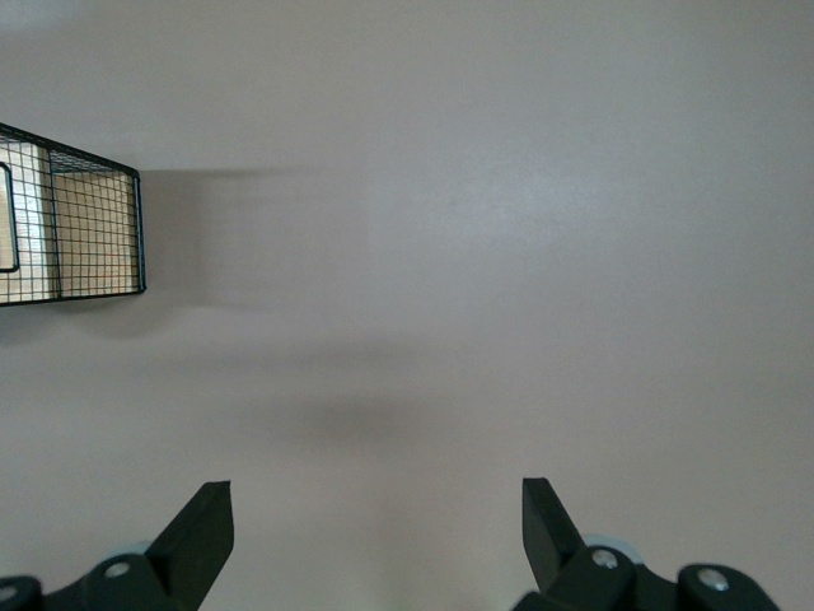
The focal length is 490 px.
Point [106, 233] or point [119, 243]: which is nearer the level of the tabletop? Point [119, 243]
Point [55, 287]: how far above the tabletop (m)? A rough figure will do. 0.15 meters
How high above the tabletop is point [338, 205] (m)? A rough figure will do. 0.00 meters
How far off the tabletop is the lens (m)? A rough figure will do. 0.61 meters
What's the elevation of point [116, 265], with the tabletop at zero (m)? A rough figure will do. 0.05 meters
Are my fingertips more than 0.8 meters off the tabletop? No
